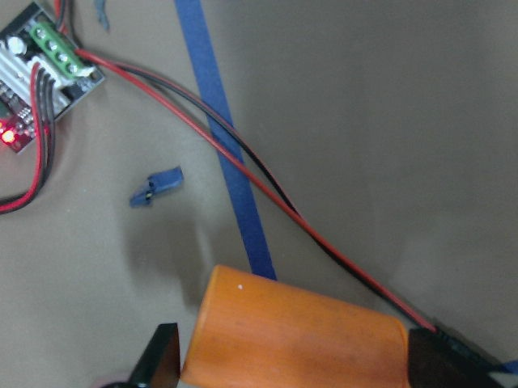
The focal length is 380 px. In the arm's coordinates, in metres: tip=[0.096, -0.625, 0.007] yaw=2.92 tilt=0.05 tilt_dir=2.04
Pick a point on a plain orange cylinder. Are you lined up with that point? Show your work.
Plain orange cylinder: pixel (291, 331)
Going straight down, the gripper lands at: (290, 329)
Offset right in the image ≈ -0.002 m
Offset up in the image ≈ 0.013 m
Image right, in the arm's axes = (cos(yaw), sin(yaw)) = (cos(2.92), sin(2.92)) = (-0.976, 0.220)
Image up, in the arm's axes = (-sin(yaw), cos(yaw)) = (-0.220, -0.976)
Move = offset right × image right + offset up × image up = -0.002 × (-0.976, 0.220) + 0.013 × (-0.220, -0.976) = (-0.001, -0.013) m
New position = tip + move = (0.096, -0.625) + (-0.001, -0.013) = (0.095, -0.638) m
Distance to move = √((-0.001)² + (-0.013)²) = 0.013 m
Lined up (within 0.02 m)? 0.013 < 0.02, so yes
